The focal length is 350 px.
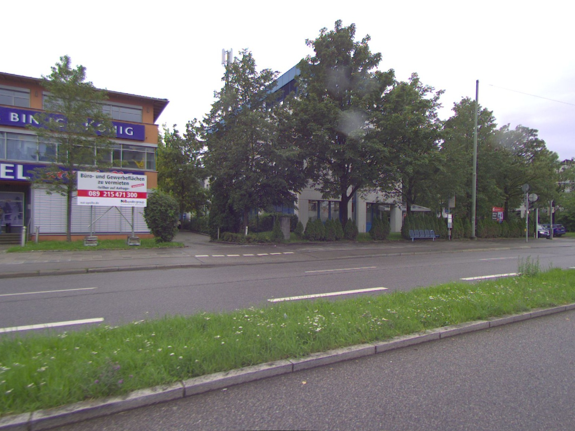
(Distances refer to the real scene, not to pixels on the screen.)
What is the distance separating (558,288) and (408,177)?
20515 millimetres

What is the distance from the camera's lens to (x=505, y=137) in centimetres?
3225

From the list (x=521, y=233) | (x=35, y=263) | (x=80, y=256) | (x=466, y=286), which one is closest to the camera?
(x=466, y=286)

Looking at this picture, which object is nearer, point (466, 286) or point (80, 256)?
point (466, 286)

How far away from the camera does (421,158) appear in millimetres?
20993

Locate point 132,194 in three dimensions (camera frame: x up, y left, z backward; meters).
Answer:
(0.99, 7.61, -17.18)

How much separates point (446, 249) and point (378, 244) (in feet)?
12.1

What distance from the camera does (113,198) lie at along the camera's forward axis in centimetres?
1677

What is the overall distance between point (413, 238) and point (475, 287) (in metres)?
19.8

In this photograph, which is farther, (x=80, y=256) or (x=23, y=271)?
(x=80, y=256)

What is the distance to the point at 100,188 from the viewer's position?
54.1 feet

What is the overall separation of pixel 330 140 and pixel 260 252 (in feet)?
27.3

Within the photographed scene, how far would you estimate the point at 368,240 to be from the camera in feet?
75.1

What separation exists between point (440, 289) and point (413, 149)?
759 inches

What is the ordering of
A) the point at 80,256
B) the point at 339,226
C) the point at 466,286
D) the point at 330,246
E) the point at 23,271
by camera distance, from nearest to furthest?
the point at 466,286
the point at 23,271
the point at 80,256
the point at 330,246
the point at 339,226

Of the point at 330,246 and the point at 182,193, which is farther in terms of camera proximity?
the point at 182,193

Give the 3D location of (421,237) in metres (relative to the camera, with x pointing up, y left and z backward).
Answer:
(-1.55, -9.69, -25.92)

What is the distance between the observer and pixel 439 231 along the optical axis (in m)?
27.4

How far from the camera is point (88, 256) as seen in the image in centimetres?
1301

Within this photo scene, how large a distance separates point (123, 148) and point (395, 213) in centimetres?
2624

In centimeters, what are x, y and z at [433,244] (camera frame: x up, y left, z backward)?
(-169, -901, -2209)

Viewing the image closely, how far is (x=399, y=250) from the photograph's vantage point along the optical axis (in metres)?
18.2

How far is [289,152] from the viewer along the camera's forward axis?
18.2m
